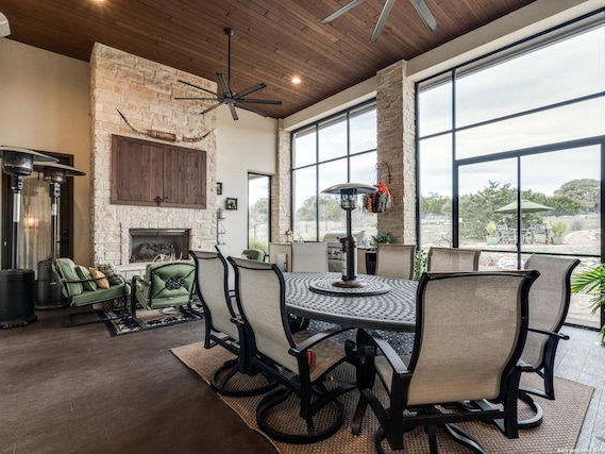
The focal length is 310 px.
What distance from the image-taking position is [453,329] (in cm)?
127

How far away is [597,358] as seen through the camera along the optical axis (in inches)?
109

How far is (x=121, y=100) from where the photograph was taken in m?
5.17

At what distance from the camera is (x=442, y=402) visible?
1.37 m

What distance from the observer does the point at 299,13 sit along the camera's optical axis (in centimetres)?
414

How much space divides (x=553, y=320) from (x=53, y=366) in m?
3.79

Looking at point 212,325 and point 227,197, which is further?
point 227,197

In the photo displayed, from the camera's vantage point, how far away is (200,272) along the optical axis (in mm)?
2432

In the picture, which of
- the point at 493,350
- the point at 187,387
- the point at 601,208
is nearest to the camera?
the point at 493,350

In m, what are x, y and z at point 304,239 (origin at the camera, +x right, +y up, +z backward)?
(0.06, -0.32, -7.67)

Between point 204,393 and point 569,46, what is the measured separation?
5687mm

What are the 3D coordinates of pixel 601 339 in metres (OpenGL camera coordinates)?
(3.10, -1.17, -3.16)

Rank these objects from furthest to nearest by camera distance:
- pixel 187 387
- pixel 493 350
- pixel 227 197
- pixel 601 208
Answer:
pixel 227 197 > pixel 601 208 > pixel 187 387 > pixel 493 350

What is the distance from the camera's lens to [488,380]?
1.37m

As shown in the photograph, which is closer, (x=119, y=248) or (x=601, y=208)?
(x=601, y=208)

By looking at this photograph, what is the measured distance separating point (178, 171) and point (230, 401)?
463cm

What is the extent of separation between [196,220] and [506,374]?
5557 millimetres

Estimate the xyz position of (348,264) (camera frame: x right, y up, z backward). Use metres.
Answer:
(0.38, -0.30, -2.53)

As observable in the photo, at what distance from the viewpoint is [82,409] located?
6.74 feet

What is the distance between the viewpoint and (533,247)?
4105 millimetres

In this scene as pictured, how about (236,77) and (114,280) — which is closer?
(114,280)

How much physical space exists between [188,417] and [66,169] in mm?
4286

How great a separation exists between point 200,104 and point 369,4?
3.57 m
